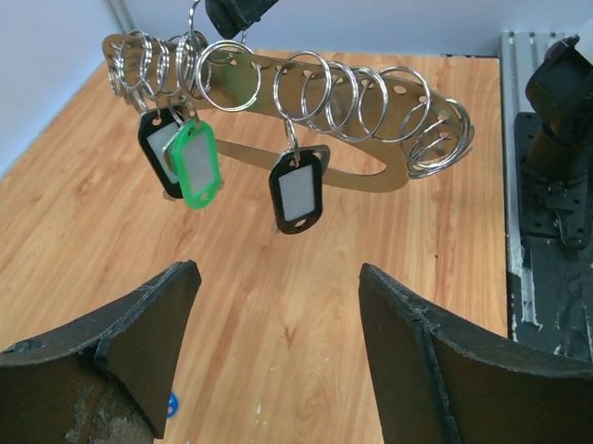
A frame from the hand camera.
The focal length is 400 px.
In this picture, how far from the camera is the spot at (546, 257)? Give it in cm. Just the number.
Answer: 42.6
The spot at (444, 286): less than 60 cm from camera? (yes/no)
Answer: Yes
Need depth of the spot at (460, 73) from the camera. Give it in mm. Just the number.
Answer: 628
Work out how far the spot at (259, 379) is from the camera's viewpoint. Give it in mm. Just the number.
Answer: 380
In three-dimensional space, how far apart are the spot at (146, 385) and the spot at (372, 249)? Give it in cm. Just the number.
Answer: 37.9
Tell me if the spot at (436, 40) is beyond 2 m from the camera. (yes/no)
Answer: No
